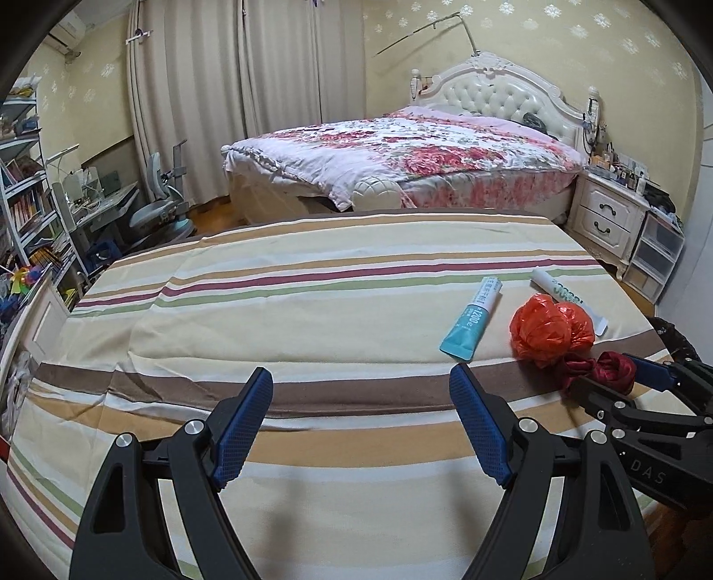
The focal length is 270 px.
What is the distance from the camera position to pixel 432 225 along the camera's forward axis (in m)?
0.33

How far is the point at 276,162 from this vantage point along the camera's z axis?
30.30 inches

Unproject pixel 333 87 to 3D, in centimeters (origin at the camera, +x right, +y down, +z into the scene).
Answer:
(-29.1, -225.2, 226.1)

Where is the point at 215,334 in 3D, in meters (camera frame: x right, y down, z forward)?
(-0.122, 0.029, 0.206)

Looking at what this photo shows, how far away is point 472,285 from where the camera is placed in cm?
23.4

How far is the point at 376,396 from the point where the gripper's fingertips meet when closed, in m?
0.04

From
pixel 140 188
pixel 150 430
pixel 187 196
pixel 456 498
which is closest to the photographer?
pixel 456 498

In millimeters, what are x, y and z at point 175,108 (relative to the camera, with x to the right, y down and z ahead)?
(-1628, -1677, 1535)

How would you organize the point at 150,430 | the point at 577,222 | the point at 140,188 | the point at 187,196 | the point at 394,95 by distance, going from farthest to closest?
the point at 394,95, the point at 187,196, the point at 140,188, the point at 577,222, the point at 150,430

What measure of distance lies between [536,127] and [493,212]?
1857 millimetres

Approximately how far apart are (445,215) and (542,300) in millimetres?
227

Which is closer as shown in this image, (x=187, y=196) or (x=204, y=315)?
(x=204, y=315)

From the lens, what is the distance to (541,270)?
222mm

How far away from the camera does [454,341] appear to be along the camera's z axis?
7.23 inches

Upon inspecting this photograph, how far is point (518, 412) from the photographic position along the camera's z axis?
5.50 inches

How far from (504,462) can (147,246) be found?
2.41 meters

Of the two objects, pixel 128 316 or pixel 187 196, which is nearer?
pixel 128 316

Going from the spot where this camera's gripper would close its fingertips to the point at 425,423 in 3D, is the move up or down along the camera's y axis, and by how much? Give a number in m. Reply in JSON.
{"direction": "down", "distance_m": 0.037}

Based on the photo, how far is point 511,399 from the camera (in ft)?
0.48

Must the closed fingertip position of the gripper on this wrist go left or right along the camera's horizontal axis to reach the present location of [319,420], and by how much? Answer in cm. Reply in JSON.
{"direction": "left", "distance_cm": 2.4}

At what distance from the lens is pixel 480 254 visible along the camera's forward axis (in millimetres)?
272

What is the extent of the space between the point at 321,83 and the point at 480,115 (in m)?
1.63

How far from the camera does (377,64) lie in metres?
2.29

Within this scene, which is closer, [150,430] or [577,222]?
[150,430]

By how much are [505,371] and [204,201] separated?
2.83 metres

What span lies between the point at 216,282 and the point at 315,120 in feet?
9.36

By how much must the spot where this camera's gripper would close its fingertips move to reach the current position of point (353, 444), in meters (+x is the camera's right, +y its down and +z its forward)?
(-0.004, 0.046, 0.007)
